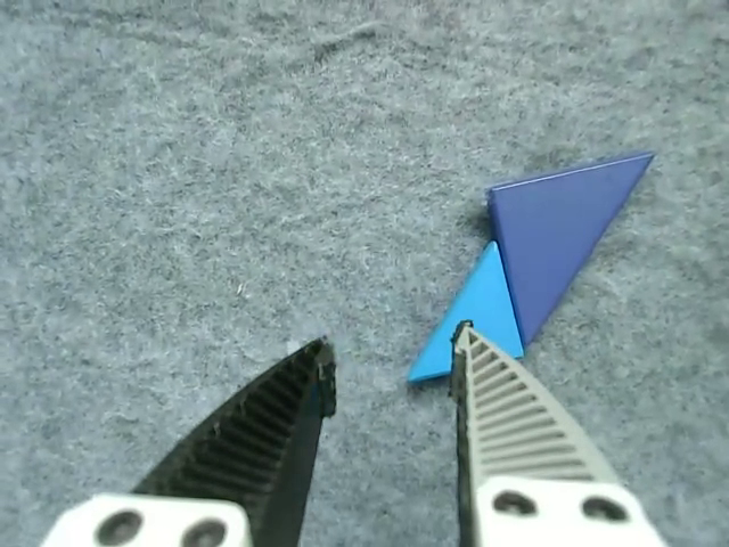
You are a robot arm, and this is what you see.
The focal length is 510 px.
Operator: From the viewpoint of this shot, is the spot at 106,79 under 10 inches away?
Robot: Yes
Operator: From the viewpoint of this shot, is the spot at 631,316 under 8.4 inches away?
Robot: Yes
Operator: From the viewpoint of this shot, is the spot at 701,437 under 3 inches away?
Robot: No
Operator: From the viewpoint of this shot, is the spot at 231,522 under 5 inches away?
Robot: Yes
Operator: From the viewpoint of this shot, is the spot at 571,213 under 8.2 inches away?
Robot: Yes
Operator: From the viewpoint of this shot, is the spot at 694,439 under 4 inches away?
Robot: No
